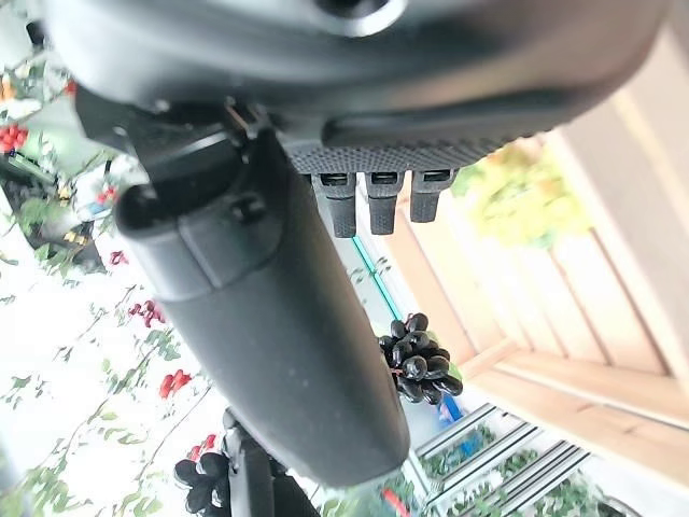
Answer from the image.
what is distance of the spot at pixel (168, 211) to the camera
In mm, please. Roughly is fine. 56 millimeters
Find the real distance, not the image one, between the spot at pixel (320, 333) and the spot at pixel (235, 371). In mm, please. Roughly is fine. 20 millimeters
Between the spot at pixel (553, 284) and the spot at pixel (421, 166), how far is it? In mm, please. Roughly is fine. 460 millimeters
